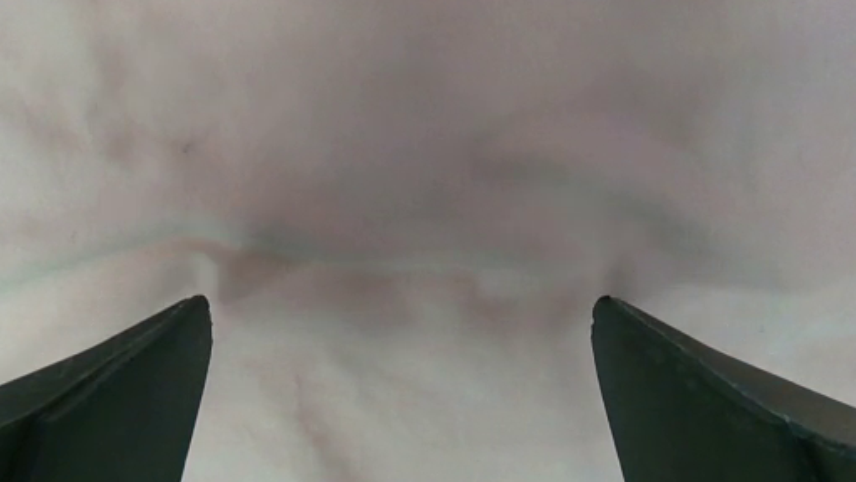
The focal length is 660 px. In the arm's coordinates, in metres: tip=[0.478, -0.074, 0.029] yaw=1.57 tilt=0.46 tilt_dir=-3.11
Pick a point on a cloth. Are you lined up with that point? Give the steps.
Cloth: pixel (405, 89)
Spot straight below the gripper: (401, 283)
Error right in the image ≈ 0.001 m
Error up in the image ≈ 0.048 m
Image right, in the arm's axes = (cos(yaw), sin(yaw)) = (cos(1.57), sin(1.57)) = (0.001, 1.000)
Image up, in the arm's axes = (-sin(yaw), cos(yaw)) = (-1.000, 0.001)
Move = error right × image right + error up × image up = 0.001 × (0.001, 1.000) + 0.048 × (-1.000, 0.001) = (-0.048, 0.001) m
Target = tip + move = (0.478, -0.074) + (-0.048, 0.001) = (0.430, -0.073) m
Length of the move = √((-0.048)² + 0.001²) = 0.048 m
Lined up (within 0.02 m)? 0.048 ≥ 0.02, so no
